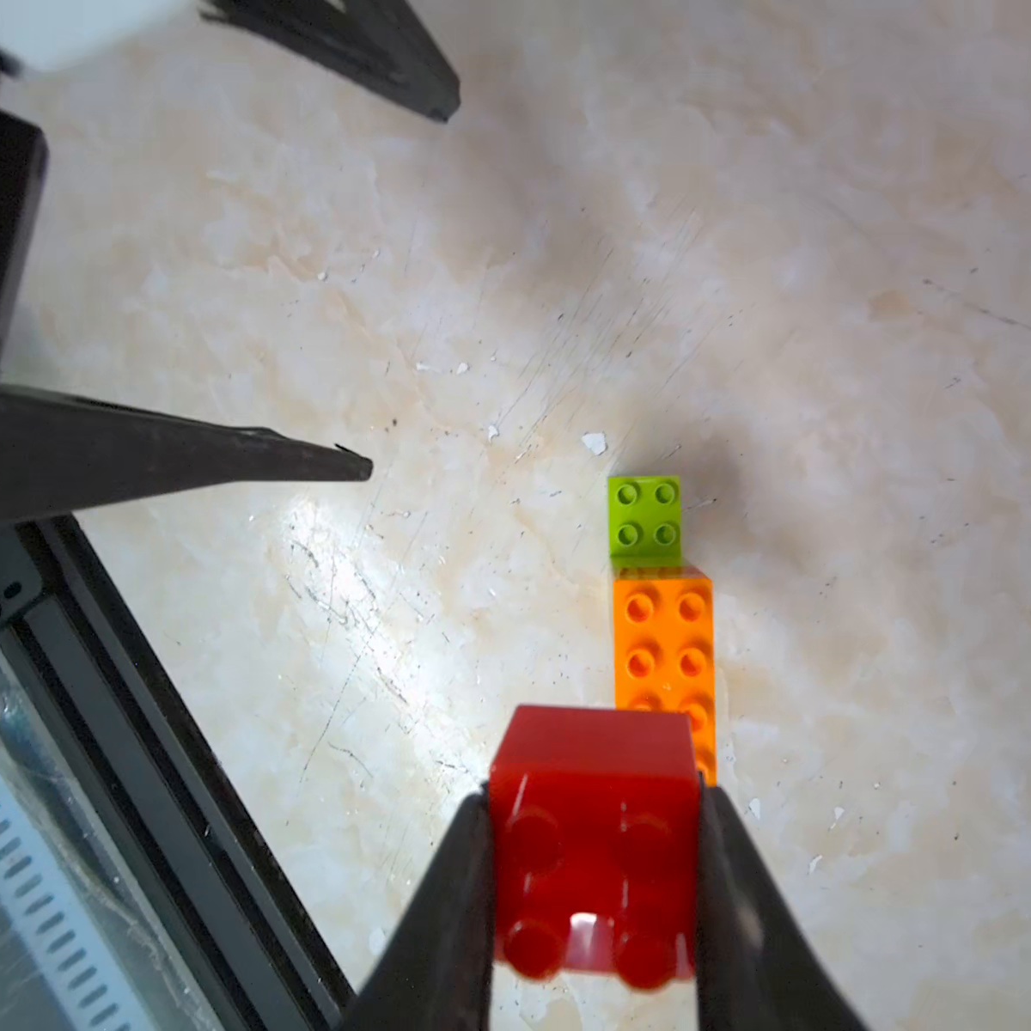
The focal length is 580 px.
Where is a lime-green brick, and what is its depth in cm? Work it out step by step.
Location: (643, 499)
Edge pixels: (609, 521), (680, 521)
Size in the image = 680 - 609 = 71 px
Real size ~ 3.1 cm
Distance from the camera = focal length * real size / size in the image = 580 * 3.1 / 71 = 25.3 cm
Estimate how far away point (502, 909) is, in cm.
8.8
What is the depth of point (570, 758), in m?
0.091
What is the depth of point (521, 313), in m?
0.308
